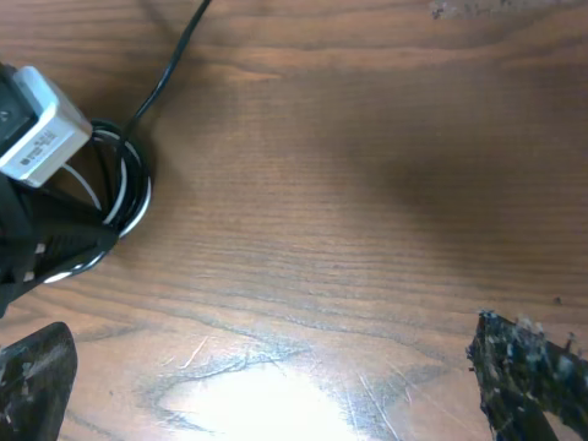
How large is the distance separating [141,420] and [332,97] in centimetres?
24.8

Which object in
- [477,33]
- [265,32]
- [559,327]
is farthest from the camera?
[265,32]

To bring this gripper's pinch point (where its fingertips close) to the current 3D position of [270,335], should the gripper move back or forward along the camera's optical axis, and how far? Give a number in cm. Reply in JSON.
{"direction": "forward", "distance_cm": 15.3}

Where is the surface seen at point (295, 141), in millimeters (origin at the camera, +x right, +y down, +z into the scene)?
(1, -53, 266)

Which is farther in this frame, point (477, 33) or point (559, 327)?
point (477, 33)

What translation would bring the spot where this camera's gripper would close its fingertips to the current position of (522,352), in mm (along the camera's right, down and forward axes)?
(53, -8, -13)

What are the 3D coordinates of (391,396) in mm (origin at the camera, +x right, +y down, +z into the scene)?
(55, 100, 230)

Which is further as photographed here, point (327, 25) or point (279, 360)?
point (327, 25)

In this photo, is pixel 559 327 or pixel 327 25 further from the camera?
pixel 327 25

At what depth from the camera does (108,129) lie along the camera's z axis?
0.938ft

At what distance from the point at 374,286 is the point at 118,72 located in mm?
250

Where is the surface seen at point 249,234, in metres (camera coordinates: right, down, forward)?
(-0.030, 0.009, 0.261)

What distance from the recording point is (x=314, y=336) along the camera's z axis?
243mm

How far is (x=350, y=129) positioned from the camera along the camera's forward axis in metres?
0.260

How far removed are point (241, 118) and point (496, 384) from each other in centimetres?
23.0

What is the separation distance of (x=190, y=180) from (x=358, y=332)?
15.0 cm

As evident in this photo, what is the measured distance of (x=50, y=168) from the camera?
0.173 meters

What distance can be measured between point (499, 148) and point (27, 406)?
0.830 ft

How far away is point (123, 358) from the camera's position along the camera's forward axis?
0.263 meters

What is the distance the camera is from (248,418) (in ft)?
0.794

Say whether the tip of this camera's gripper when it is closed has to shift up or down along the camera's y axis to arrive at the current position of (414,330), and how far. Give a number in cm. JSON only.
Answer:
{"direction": "down", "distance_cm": 2.8}

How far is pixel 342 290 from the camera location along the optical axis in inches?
9.62

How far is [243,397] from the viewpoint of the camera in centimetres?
24.5

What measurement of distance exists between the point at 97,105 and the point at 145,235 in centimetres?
11.5

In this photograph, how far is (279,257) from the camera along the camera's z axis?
0.255 metres

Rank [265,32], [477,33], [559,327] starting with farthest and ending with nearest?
[265,32]
[477,33]
[559,327]

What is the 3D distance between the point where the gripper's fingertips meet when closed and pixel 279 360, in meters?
0.159
